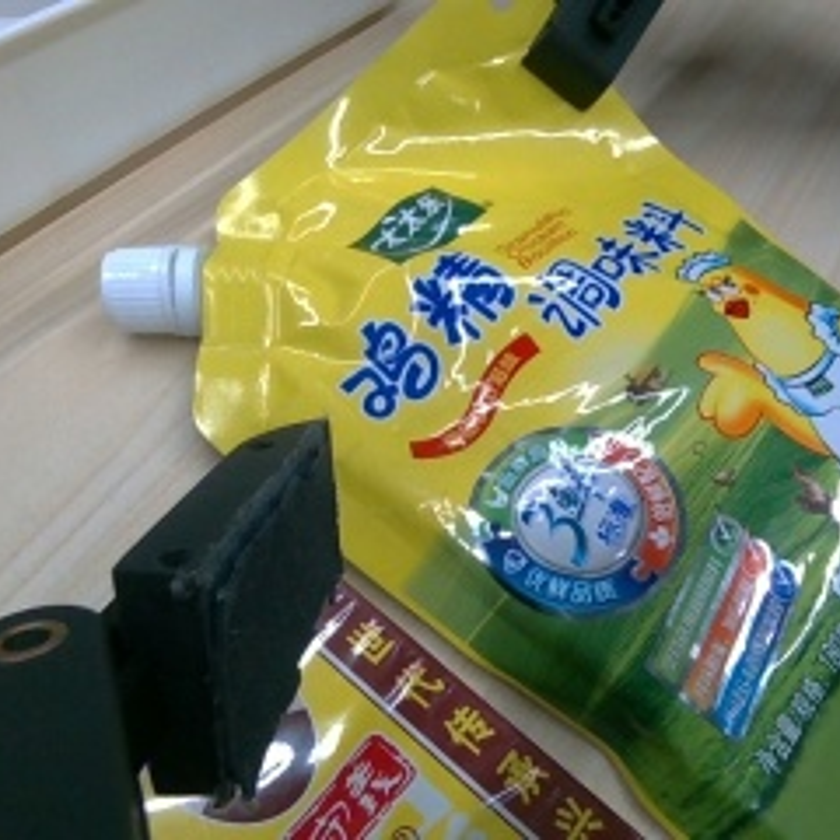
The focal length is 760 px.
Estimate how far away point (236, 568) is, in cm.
6.8
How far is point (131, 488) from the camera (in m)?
0.16
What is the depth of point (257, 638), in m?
0.07
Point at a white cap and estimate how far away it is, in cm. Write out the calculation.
Pixel: (152, 274)
Edges: (103, 290), (197, 290)
Size in pixels = 197 − 103 = 94 px
True size ≈ 2.0 cm
Distance from the camera = focal length × true size ÷ size in pixels = 760 × 2.0 ÷ 94 = 16.2 cm
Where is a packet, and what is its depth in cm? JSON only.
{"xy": [603, 390], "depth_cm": 16.9}
